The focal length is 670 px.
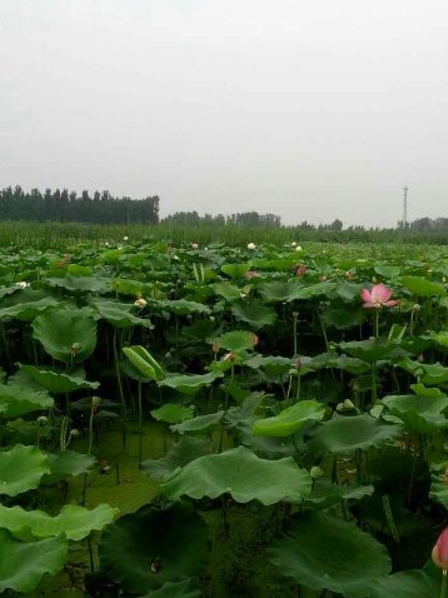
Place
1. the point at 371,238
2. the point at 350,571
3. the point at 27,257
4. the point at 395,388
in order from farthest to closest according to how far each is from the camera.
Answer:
the point at 371,238 → the point at 27,257 → the point at 395,388 → the point at 350,571

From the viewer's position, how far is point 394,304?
2.09 metres

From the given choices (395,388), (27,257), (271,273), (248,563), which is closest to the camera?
(248,563)

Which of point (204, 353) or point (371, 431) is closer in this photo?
point (371, 431)

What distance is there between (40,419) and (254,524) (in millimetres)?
648

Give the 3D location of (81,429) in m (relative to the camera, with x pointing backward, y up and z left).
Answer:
(-2.33, -0.45, 0.50)

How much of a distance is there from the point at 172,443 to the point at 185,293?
163cm

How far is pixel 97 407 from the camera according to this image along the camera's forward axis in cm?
238

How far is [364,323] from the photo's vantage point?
10.7 feet

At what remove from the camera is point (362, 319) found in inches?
116

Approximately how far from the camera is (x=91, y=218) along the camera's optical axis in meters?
43.1

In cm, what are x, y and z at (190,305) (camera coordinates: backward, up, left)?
(-284, -3, 14)

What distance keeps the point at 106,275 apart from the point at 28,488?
9.12 feet

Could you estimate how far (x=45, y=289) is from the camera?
3084mm

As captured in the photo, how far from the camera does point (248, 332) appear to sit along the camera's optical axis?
2.40 m

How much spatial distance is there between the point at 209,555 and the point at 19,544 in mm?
452

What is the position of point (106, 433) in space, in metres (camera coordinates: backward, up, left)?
(-2.35, -0.47, 0.41)

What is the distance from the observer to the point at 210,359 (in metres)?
2.96

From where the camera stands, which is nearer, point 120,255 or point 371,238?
point 120,255

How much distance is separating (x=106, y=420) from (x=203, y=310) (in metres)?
0.69

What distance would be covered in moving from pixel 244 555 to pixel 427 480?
0.52m

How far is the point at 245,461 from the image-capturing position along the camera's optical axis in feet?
4.29

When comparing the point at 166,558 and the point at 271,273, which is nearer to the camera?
the point at 166,558
